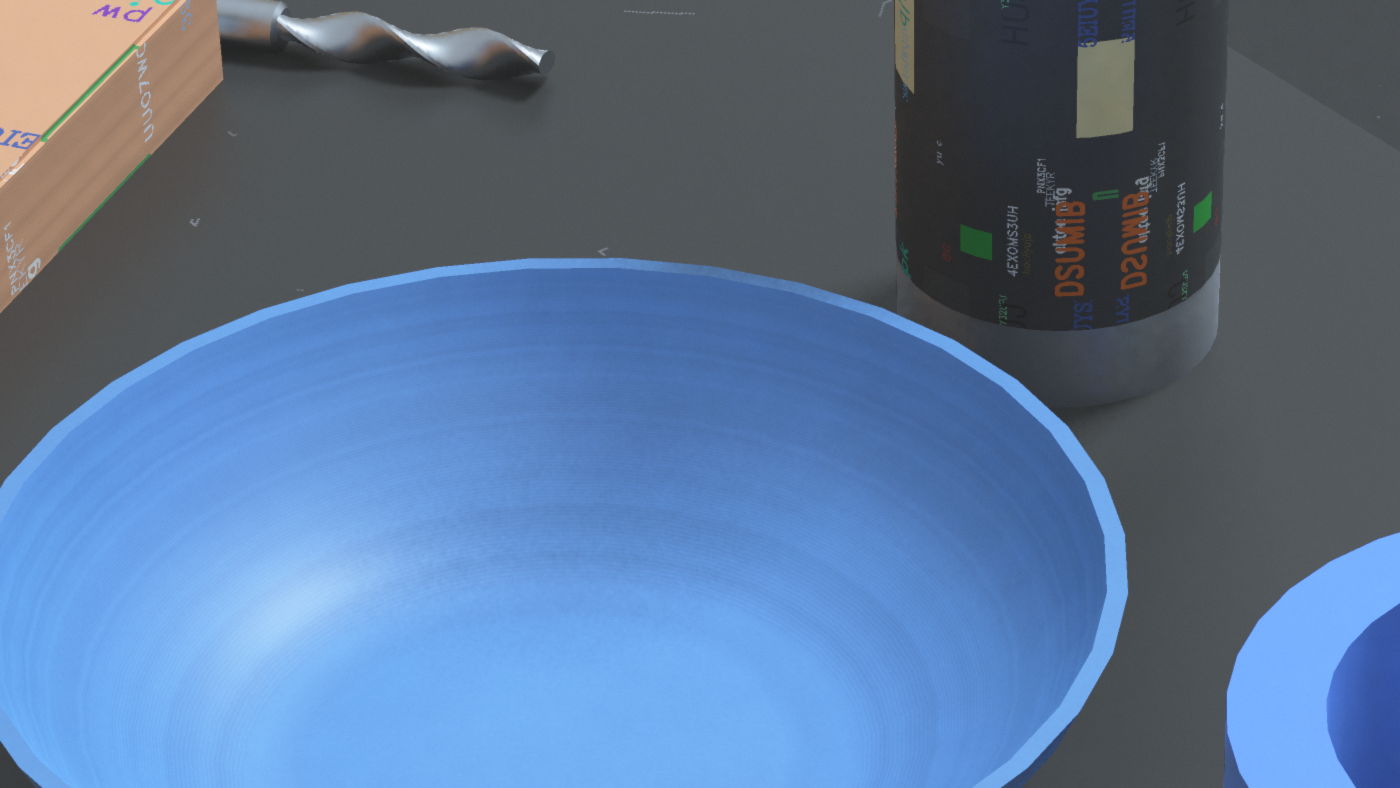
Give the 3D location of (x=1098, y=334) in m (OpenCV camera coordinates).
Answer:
(0.065, -0.010, 0.853)

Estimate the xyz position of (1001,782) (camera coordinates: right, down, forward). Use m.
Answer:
(0.041, 0.053, 0.711)

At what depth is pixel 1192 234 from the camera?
0.853 meters

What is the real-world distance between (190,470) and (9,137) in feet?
0.375

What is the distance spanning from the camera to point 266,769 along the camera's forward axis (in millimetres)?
776

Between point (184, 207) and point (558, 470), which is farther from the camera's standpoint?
point (184, 207)

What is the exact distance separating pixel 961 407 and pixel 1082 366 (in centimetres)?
6.1

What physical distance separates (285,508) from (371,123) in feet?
0.487

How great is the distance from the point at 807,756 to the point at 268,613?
0.292 ft

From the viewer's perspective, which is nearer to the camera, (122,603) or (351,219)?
(122,603)

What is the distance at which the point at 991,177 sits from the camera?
0.840 m

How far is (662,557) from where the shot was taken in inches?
32.11

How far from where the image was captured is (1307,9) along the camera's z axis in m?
2.772

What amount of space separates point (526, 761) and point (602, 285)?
0.088 meters

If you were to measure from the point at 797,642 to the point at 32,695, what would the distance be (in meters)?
0.121

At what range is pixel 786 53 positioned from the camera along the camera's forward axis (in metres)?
0.962

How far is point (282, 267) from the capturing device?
0.904 meters

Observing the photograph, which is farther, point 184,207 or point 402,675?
point 184,207

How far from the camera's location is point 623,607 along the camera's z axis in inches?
31.84

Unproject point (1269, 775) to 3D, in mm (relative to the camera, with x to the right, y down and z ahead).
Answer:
(76, 51, 697)

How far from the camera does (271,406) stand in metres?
0.816
